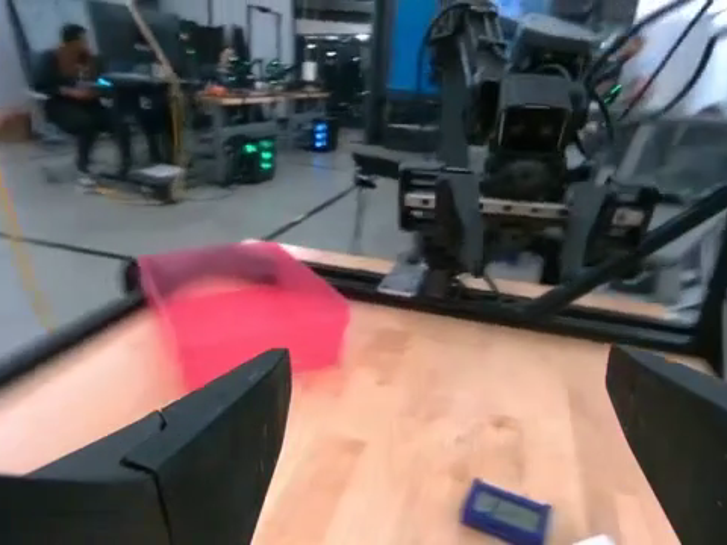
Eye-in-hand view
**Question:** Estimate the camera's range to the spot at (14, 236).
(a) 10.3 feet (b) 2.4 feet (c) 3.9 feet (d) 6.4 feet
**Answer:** (a) 10.3 feet

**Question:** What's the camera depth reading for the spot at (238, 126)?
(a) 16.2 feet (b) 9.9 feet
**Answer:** (a) 16.2 feet

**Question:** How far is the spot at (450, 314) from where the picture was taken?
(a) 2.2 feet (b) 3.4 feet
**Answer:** (a) 2.2 feet

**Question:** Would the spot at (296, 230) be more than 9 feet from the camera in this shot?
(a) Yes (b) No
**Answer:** (a) Yes

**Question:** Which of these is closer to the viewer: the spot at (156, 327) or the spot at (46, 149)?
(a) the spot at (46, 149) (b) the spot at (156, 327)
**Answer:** (b) the spot at (156, 327)

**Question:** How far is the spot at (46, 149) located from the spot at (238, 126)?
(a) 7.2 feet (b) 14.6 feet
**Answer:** (a) 7.2 feet

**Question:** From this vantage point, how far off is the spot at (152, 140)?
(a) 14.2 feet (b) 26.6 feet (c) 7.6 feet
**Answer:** (a) 14.2 feet

